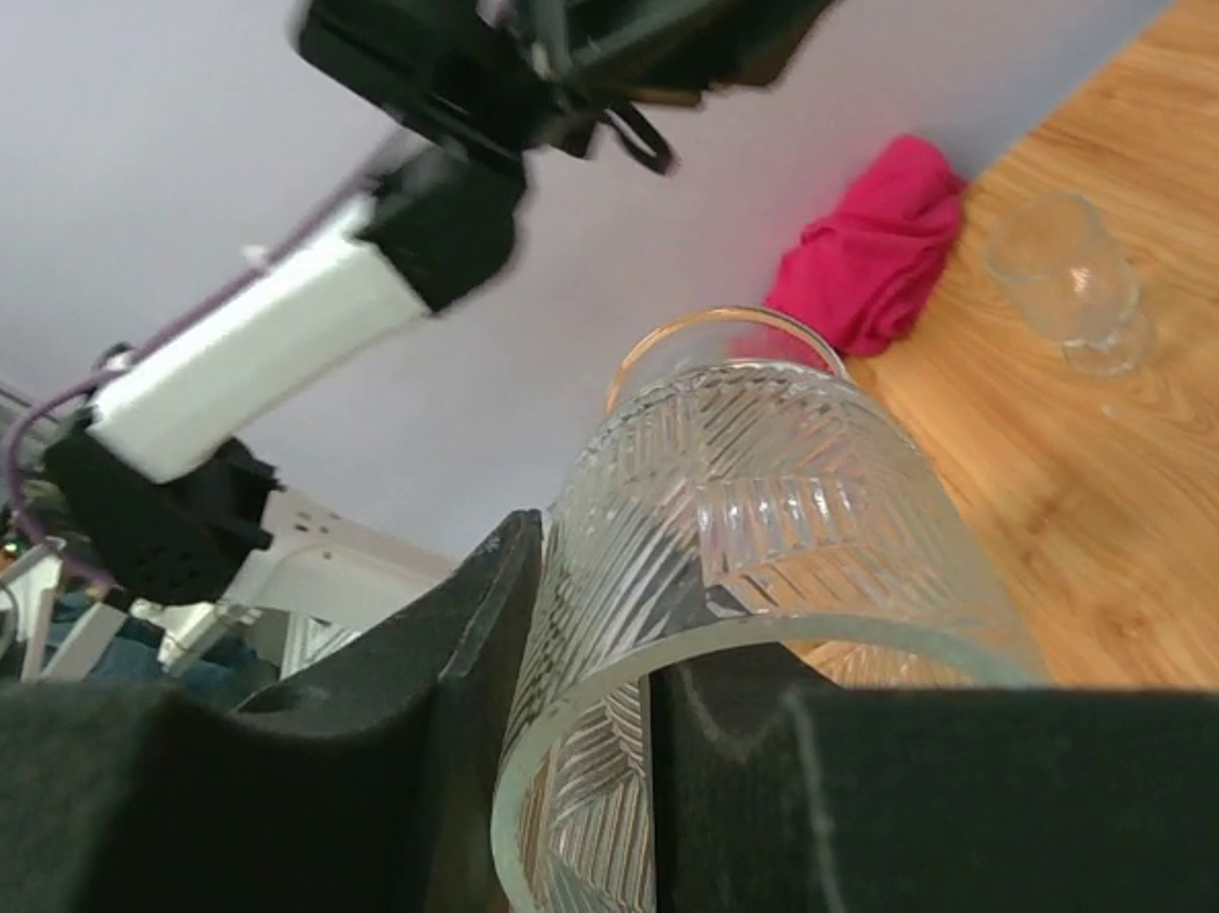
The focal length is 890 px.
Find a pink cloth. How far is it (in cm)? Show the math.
Location: (858, 275)
Edge pixels: (832, 214), (938, 280)
Apparent size = √((938 − 832)² + (280 − 214)²) = 125 px
True size ≈ 10.8 cm
Depth = focal length × true size / apparent size = 890 × 10.8 / 125 = 76.9 cm
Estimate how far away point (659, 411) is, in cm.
13.0
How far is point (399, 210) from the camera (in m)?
0.372
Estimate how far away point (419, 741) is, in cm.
7.2
